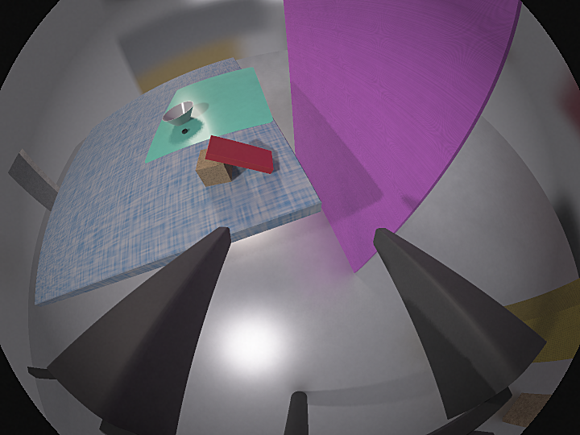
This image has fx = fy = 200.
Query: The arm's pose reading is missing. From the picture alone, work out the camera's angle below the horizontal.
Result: Approximately 61 degrees.
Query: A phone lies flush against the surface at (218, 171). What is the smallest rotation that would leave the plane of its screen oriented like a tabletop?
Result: Approximately 90 degrees.
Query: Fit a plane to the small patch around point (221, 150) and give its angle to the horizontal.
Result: Approximately 33 degrees.
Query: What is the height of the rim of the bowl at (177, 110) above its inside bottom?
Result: Approximately 3.2cm.
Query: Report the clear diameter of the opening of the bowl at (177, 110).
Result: Approximately 9.0cm.
